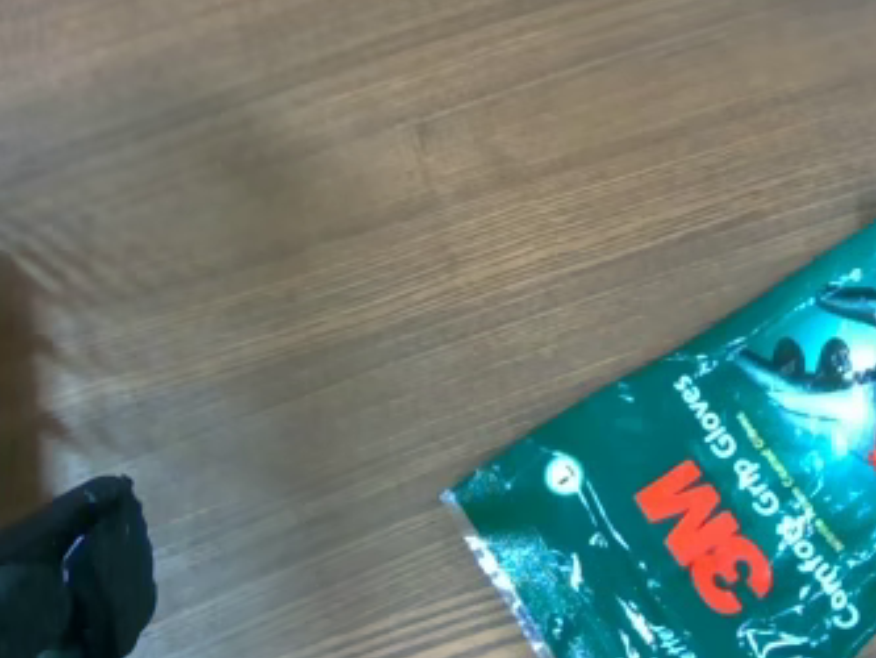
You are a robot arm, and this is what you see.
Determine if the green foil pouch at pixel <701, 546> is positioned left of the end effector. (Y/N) N
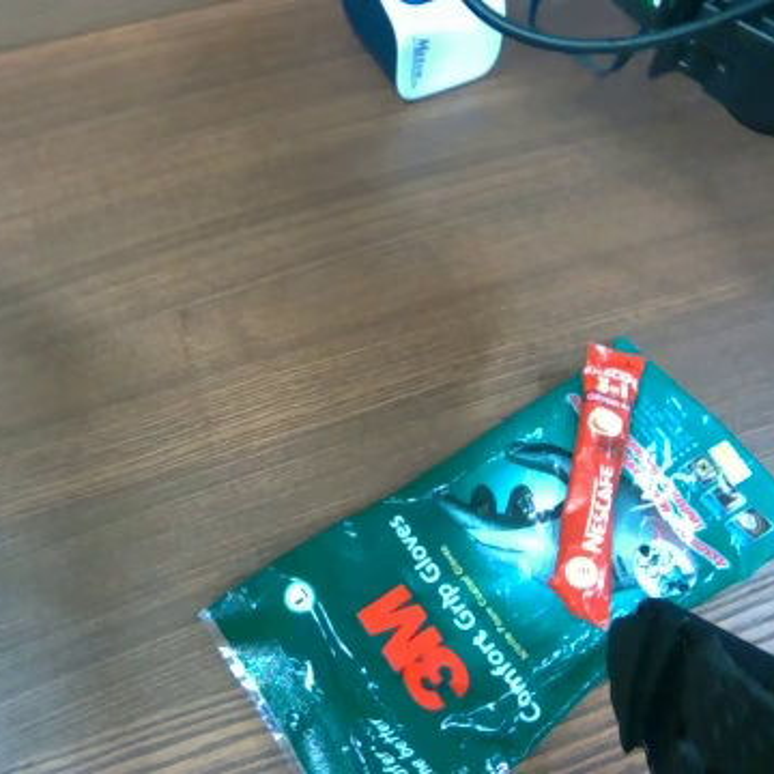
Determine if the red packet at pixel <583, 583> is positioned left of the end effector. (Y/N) N
